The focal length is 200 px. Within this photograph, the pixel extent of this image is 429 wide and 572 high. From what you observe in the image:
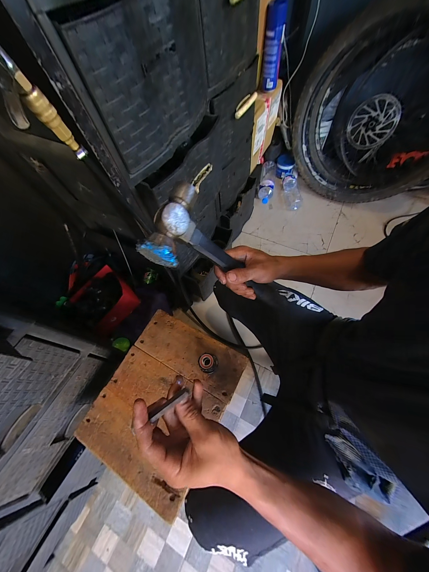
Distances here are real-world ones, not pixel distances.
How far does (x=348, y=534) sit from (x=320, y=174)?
1341 millimetres

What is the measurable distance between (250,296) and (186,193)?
21.0 cm

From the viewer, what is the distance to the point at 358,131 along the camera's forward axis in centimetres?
87.4

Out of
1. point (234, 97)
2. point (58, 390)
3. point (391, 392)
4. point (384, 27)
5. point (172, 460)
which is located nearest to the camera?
point (172, 460)

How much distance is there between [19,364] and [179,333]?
272 millimetres

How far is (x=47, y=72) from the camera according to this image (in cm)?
24.0

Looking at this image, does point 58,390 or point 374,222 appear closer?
point 58,390

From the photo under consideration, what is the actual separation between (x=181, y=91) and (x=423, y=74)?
3.308 feet

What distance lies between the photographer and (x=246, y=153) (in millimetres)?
834

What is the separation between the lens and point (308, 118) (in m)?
0.988

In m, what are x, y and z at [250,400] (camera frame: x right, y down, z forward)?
(0.136, 0.435, 0.736)

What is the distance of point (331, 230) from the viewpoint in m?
1.044

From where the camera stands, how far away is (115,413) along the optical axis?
16.12 inches

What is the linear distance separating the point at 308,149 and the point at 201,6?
0.870 meters

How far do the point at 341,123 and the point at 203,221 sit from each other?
3.211 feet

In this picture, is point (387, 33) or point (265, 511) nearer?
point (265, 511)

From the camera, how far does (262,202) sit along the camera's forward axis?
3.747 ft

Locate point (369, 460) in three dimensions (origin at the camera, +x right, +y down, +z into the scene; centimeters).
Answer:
(27.7, 31.1, 34.4)

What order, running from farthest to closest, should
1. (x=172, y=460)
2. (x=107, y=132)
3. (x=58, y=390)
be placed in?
(x=58, y=390) → (x=107, y=132) → (x=172, y=460)

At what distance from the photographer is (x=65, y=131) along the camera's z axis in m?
0.248

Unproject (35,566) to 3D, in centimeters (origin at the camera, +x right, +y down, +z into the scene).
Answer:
(-47.7, 75.1, 51.4)

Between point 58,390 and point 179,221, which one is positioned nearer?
point 179,221

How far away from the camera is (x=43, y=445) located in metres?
0.420
